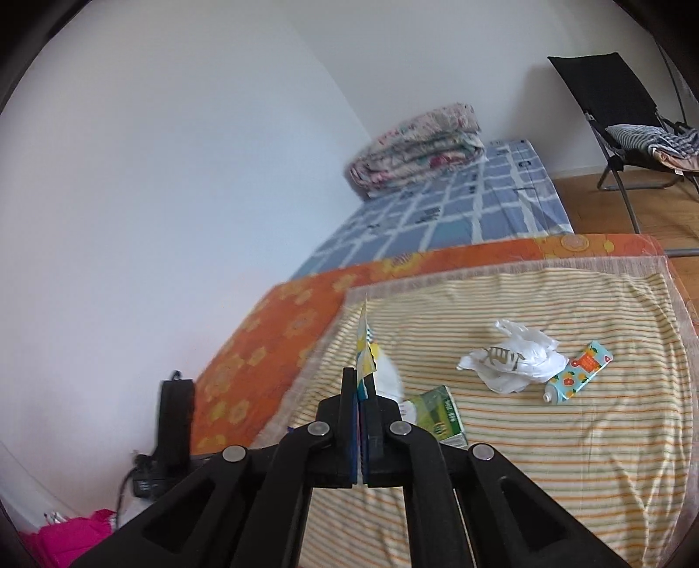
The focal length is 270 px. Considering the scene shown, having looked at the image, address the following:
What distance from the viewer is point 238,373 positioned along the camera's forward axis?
63.9 centimetres

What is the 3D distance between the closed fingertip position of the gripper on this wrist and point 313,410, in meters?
0.292

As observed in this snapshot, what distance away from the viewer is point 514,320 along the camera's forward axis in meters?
0.322

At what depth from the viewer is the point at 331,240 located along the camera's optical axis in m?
1.187

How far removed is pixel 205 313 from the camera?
833 mm

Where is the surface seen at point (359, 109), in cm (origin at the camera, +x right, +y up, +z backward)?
(5.7, 135.1, -151.5)

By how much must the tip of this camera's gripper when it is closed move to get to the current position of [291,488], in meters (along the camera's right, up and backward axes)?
(-0.016, -0.008, 0.077)

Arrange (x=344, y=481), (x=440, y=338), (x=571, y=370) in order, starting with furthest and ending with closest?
(x=440, y=338)
(x=571, y=370)
(x=344, y=481)

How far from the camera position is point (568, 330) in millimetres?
258

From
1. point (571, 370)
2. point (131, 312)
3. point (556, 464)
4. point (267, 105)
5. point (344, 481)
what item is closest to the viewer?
point (344, 481)

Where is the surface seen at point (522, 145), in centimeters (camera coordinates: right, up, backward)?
(91.3, 85.0, -103.4)

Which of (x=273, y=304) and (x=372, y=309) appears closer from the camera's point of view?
(x=372, y=309)

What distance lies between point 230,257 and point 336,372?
0.702 meters

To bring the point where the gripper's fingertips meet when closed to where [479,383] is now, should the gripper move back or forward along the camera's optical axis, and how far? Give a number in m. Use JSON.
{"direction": "forward", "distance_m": 0.157}

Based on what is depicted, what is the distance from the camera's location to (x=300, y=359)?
0.537 m

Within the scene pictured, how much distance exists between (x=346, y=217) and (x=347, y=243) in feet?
1.339

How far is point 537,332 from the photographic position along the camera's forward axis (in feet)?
0.773

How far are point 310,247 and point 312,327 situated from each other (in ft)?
2.195

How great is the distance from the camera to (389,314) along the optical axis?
0.474m

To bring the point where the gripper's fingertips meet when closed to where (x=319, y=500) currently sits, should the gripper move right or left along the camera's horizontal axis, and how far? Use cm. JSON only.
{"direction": "left", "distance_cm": 4.0}

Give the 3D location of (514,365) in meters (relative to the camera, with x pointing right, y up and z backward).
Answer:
(0.160, -0.060, -0.224)

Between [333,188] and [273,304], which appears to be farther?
[333,188]

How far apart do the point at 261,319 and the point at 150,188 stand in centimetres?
62.4

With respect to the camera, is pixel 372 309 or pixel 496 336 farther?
pixel 372 309

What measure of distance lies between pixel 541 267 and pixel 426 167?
105.5 cm

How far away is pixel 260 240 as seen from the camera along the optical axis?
1009 millimetres

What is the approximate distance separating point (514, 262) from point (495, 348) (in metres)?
0.224
